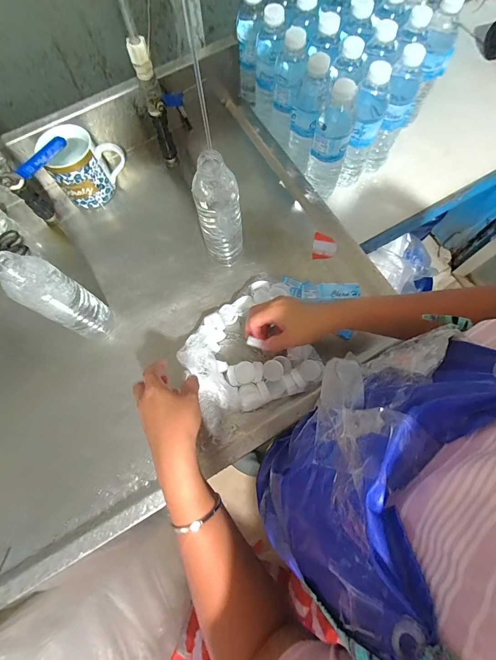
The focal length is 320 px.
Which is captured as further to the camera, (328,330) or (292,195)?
(292,195)

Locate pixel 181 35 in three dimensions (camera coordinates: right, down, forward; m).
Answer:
(-0.118, -0.526, 0.575)

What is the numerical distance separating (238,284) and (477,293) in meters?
0.335

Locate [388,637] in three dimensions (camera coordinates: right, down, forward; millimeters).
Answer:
(68, 150, 156)

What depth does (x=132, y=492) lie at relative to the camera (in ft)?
1.510

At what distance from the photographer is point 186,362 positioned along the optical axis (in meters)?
0.482

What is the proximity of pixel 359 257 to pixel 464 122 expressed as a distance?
43.2cm

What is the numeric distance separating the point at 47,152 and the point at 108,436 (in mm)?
419

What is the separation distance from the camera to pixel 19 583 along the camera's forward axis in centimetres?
43.1

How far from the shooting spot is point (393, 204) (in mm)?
629

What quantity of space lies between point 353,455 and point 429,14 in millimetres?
643

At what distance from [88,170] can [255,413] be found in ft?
1.563

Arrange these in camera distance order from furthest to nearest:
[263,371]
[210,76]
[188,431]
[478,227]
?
[478,227] → [210,76] → [263,371] → [188,431]

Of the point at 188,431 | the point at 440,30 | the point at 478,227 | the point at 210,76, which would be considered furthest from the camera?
the point at 478,227

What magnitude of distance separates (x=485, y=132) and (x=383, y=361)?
0.676 m

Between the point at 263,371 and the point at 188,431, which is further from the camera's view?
the point at 263,371

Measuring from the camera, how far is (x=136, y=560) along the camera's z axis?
69.1 centimetres

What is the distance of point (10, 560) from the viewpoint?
43.7 centimetres

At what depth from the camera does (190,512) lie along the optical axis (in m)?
0.310

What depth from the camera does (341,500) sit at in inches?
8.51

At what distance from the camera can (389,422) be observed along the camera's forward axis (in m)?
0.210

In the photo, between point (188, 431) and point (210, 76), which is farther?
point (210, 76)

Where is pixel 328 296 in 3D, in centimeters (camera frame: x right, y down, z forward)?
(13.5, -5.7, 53.8)
